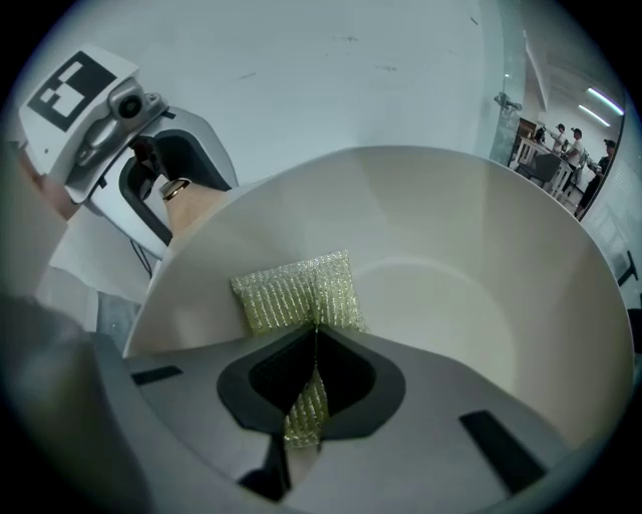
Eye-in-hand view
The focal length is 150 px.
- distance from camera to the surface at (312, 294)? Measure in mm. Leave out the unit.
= 130
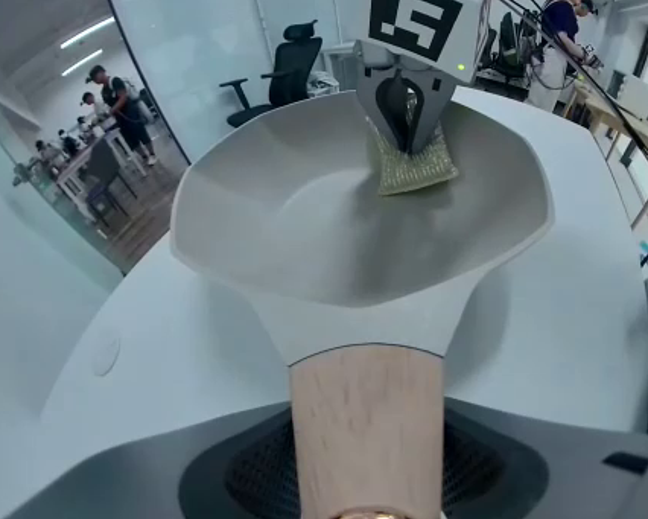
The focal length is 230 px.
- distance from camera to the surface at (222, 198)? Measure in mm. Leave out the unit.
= 247
